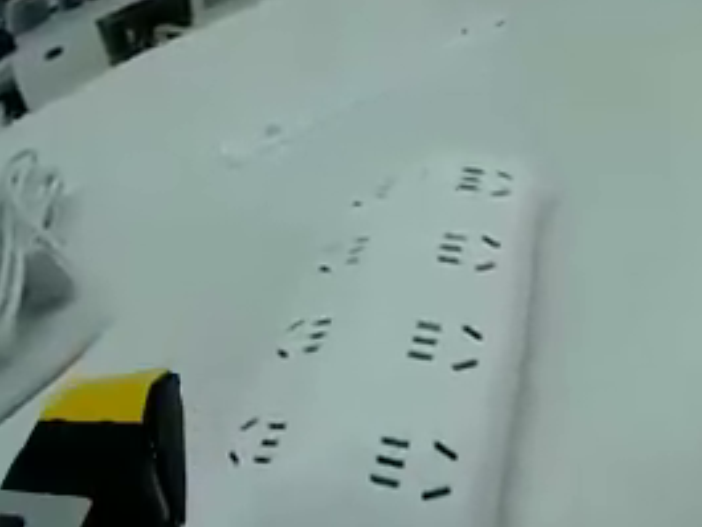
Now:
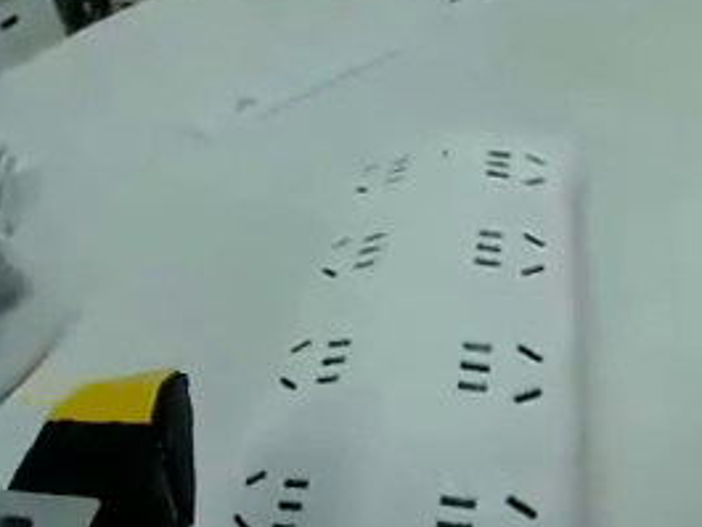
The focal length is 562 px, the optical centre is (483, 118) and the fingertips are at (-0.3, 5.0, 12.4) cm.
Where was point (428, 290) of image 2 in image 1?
[397, 282]
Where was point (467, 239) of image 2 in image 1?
[434, 241]
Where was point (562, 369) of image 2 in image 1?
[498, 345]
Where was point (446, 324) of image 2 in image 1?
[406, 307]
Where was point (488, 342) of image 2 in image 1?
[439, 323]
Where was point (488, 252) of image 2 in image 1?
[450, 251]
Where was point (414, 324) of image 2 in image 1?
[381, 307]
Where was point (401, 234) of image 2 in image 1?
[381, 237]
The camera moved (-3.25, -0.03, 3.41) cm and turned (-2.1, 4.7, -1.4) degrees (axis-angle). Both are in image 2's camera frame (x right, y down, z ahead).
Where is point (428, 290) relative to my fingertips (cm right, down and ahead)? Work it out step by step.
Same point in image 1: (397, 282)
Lens distortion: small
With the camera's turn undone = (397, 282) rotated by (2.1, -4.7, 1.4) degrees = (346, 260)
Shift in x = 346 − 428 = -82 px
Pixels from centre = 346 − 483 = -137 px
Depth = (focal length × move right − pixels from centre × move ahead) / shift = (562 × (-3.25) − (-137) × 3.41) / (-82) = (-1826.5 − (-467.17)) / (-82) = -1359.33 / (-82) = 16.6 cm
Right of the camera ≈ -1.7 cm
Down from the camera ≈ 5.3 cm
Offset = (right, down, depth) − fingertips = (-1.7, 5.3, 16.6) − (-0.3, 5.0, 12.4) = (-1.4, 0.3, 4.2) cm
If I closed now, would that point be between the fingertips? no
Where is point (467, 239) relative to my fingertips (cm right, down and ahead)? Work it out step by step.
Same point in image 1: (434, 241)
Lens distortion: small
With the camera's turn undone = (434, 241) rotated by (2.1, -4.7, 1.4) degrees = (385, 219)
Shift in x = 385 − 467 = -82 px
Pixels from centre = 385 − 483 = -98 px
Depth = (focal length × move right − pixels from centre × move ahead) / shift = (562 × (-3.25) − (-98) × 3.41) / (-82) = (-1826.5 − (-334.18)) / (-82) = -1492.32 / (-82) = 18.2 cm
Right of the camera = (x − centre x) × depth / focal length = (467 − 483) × 18.2 / 562 = -0.5 cm
Down from the camera = (y − centre y) × depth / focal length = (239 − 118) × 18.2 / 562 = 3.9 cm
Offset = (right, down, depth) − fingertips = (-0.5, 3.9, 18.2) − (-0.3, 5.0, 12.4) = (-0.2, -1.1, 5.8) cm
If I closed now, would that point be between the fingertips? no
